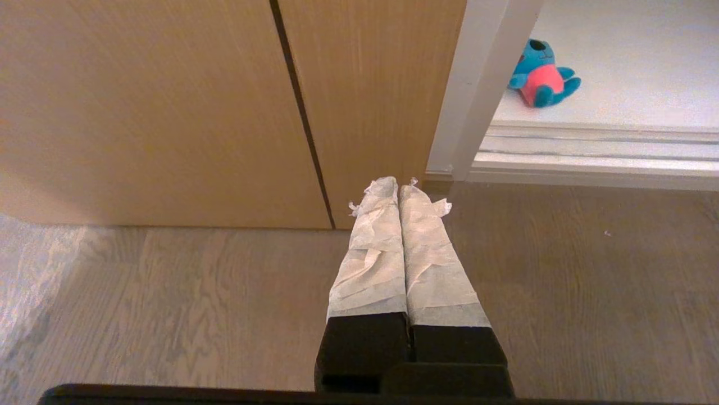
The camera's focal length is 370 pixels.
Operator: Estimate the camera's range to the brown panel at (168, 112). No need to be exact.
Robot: Depth: 16in.
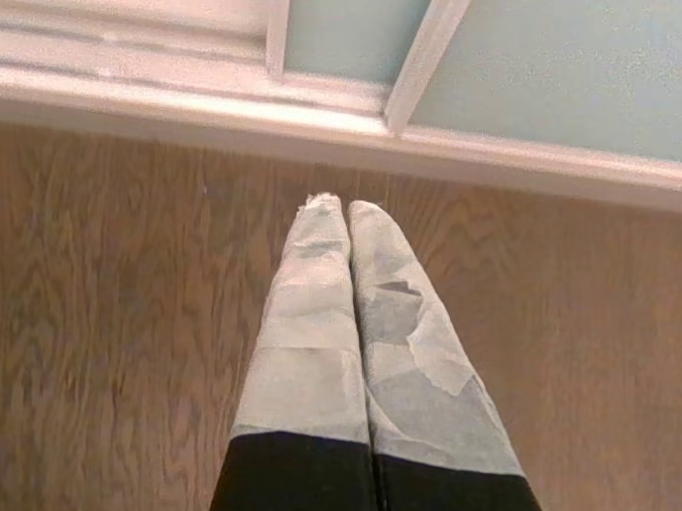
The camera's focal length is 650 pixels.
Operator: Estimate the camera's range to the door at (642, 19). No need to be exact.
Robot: Depth: 18in.
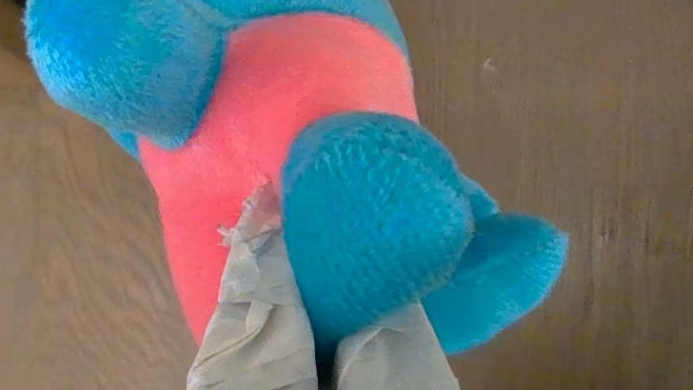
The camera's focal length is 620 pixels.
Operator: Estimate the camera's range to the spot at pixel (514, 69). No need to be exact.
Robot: Depth: 24in.
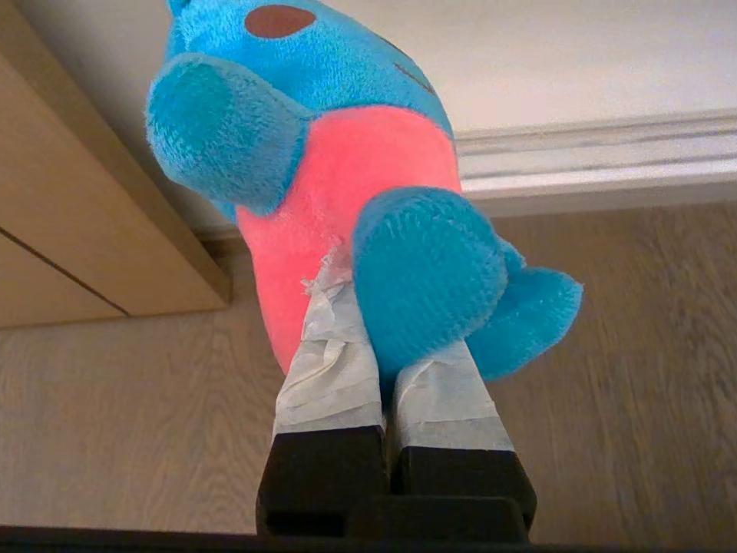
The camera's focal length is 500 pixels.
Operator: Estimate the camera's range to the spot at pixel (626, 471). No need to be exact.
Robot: Depth: 25in.
